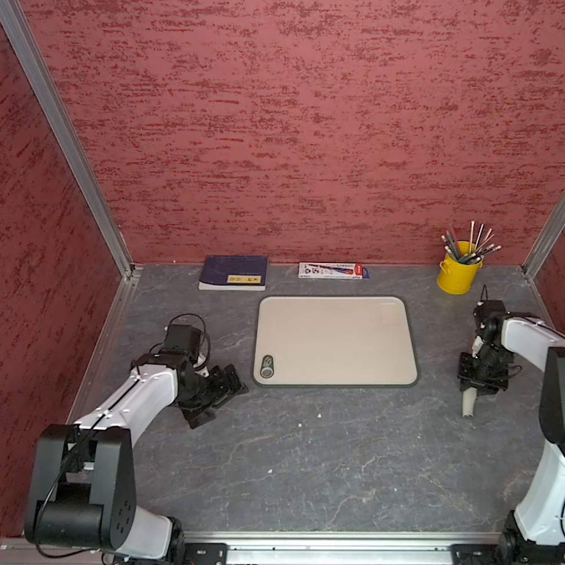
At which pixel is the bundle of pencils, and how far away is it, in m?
(481, 242), 1.106 m
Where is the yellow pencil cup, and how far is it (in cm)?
(456, 276), 114.1 cm
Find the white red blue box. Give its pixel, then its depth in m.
(318, 270), 1.202 m
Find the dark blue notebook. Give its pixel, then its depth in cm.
(218, 272), 120.9 cm
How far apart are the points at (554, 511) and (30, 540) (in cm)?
66.3
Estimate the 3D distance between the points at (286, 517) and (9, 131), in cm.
89.6
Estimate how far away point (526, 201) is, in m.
1.099
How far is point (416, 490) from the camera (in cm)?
84.3
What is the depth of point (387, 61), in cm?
83.3
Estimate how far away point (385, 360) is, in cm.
103.1
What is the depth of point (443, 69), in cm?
84.3
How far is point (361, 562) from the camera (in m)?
0.770
